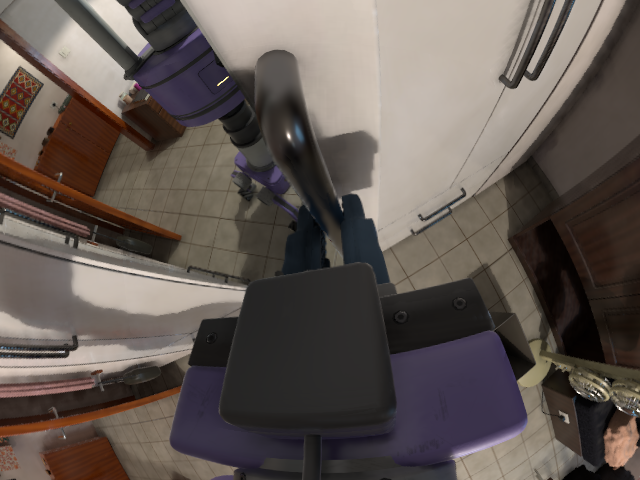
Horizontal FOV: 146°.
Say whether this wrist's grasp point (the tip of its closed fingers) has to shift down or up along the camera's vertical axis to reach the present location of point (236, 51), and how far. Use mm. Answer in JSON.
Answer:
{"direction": "up", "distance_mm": 46}

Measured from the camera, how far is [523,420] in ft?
0.10

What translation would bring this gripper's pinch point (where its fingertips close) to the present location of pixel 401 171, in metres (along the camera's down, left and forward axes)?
(-0.125, -0.158, 0.323)

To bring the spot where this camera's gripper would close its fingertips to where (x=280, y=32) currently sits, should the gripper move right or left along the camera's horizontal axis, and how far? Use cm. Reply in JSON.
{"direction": "left", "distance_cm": 2.0}

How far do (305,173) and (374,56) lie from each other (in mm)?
51

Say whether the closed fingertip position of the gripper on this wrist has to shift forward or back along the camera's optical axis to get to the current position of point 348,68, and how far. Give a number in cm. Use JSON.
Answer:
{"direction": "back", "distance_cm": 8.1}

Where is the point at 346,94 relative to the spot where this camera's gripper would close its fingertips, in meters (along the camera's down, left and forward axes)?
(-0.044, -0.002, -0.068)

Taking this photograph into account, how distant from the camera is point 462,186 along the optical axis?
887mm

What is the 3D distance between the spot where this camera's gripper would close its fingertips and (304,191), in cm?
7.1

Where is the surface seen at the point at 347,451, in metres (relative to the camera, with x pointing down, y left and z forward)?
(0.046, -0.006, 0.040)

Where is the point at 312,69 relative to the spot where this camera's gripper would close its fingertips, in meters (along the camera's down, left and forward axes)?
(-0.046, 0.011, -0.082)

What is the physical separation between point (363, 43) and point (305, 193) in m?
0.06

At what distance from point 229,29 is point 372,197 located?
16.1 centimetres

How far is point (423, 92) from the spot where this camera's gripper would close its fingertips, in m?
0.26

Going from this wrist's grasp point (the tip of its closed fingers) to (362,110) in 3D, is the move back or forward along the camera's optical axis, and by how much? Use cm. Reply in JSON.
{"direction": "back", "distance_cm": 5.8}

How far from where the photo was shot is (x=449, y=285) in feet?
0.22

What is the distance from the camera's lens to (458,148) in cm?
51.1

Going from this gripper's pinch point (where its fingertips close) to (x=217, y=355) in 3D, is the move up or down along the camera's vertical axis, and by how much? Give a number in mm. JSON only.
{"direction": "down", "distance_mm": 51}

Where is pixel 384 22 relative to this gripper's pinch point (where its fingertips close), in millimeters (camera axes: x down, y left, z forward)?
(-182, -50, 4)

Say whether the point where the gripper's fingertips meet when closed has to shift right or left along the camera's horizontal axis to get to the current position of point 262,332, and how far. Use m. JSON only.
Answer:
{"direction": "left", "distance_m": 0.020}
